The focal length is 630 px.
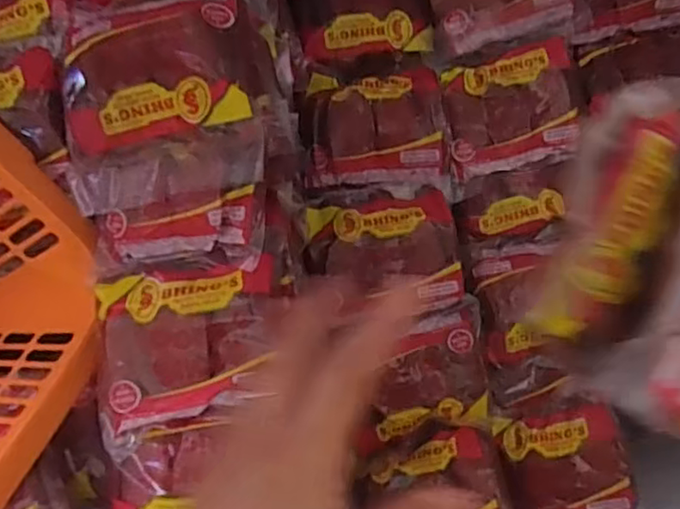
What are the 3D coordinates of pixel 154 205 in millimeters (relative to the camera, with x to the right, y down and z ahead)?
(-125, -33, 439)

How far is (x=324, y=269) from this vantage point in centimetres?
52.2

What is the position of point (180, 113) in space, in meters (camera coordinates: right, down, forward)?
(-0.106, -0.094, 0.433)

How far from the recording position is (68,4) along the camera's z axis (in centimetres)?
47.3

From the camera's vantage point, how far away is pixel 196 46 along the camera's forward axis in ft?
1.419

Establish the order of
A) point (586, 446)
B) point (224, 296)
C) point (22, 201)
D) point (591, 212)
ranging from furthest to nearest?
point (586, 446) → point (22, 201) → point (224, 296) → point (591, 212)

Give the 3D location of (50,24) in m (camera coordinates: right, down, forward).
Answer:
(-0.206, -0.165, 0.472)

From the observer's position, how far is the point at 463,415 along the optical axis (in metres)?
0.531

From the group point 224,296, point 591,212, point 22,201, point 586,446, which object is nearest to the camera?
point 591,212

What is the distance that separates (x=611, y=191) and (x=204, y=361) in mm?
278

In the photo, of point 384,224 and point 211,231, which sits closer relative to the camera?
point 211,231

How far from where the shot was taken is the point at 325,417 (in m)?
0.241

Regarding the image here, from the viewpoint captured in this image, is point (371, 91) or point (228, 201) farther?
point (371, 91)

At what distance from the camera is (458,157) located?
1.824 feet

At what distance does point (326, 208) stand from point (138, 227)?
15.8 centimetres

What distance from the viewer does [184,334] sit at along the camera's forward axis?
1.369 ft

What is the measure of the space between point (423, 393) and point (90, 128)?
1.066 ft

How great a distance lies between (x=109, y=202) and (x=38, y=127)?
0.077m

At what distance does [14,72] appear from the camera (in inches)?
17.96

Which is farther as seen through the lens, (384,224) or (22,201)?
(384,224)

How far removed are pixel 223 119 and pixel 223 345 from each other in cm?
14.9

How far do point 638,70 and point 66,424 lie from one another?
56.9cm

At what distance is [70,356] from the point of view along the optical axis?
45.4 centimetres
